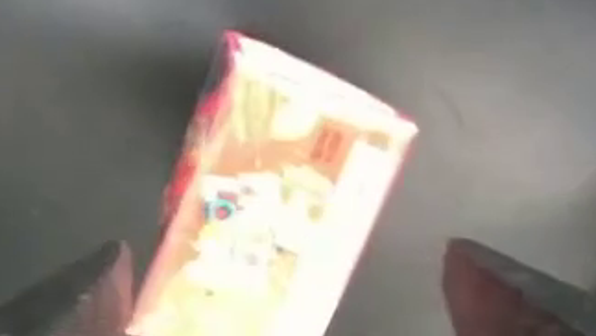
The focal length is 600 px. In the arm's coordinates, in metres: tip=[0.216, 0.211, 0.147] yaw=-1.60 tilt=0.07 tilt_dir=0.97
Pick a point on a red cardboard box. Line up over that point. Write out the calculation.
Red cardboard box: at (296, 146)
Spot straight below the gripper: (300, 219)
Error right in the picture ~ -0.001 m
Error up in the picture ~ 0.016 m
Picture right, in the arm's axes = (cos(yaw), sin(yaw)) = (cos(-1.60), sin(-1.60)) = (-0.029, -1.000)
Picture up, in the arm's axes = (-sin(yaw), cos(yaw)) = (1.000, -0.029)
Move = error right * picture right + error up * picture up = -0.001 * (-0.029, -1.000) + 0.016 * (1.000, -0.029) = (0.016, 0.001) m
Goal = tip + move = (0.216, 0.211) + (0.016, 0.001) = (0.232, 0.212) m
Length of the move = sqrt(0.016**2 + 0.001**2) = 0.016 m
Lined up already (within 0.02 m)? 0.016 < 0.02, so yes
